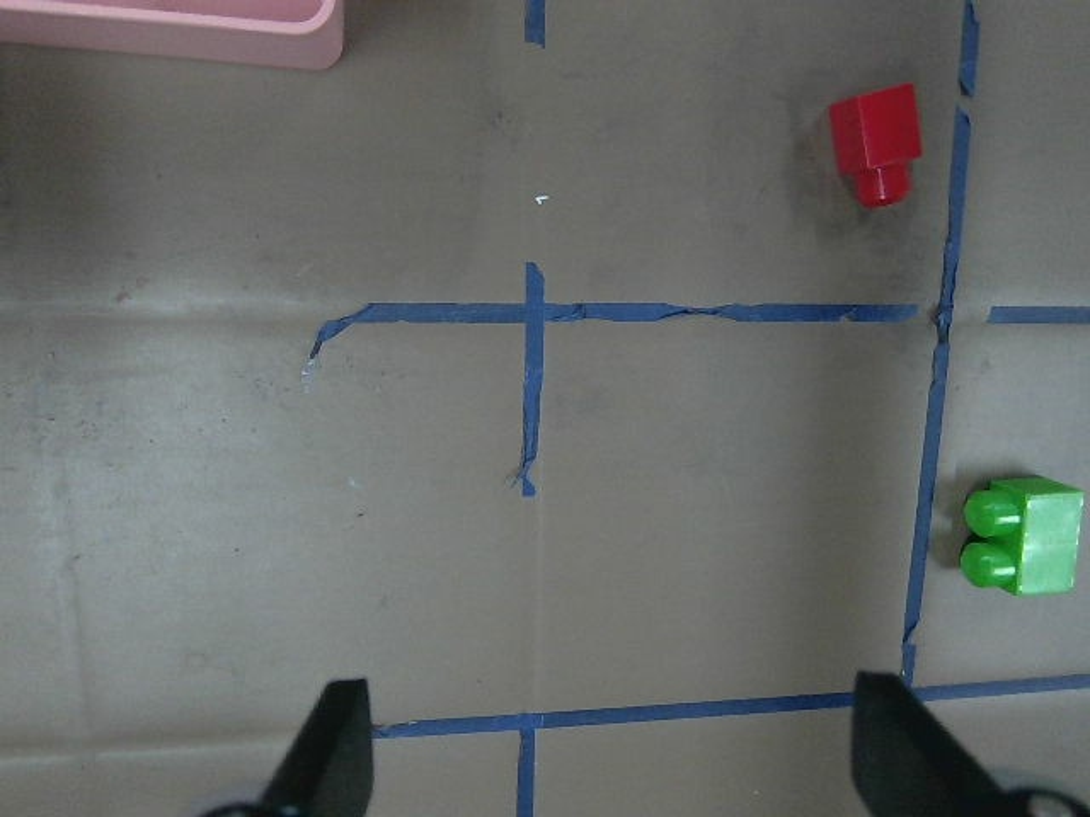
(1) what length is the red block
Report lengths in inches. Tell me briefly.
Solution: Around 2.2 in long.
